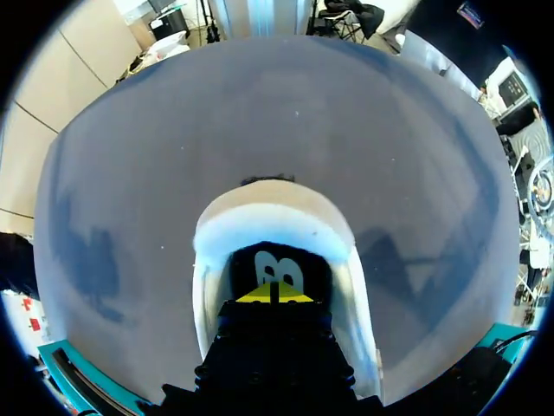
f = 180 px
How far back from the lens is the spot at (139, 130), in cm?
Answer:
About 18.7 cm
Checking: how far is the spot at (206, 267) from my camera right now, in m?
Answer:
About 0.069 m
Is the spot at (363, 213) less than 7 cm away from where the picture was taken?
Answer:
No
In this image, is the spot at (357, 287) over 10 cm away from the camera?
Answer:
No
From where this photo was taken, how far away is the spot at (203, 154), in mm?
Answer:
About 176 mm
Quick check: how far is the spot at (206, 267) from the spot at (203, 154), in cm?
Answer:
About 14.3 cm
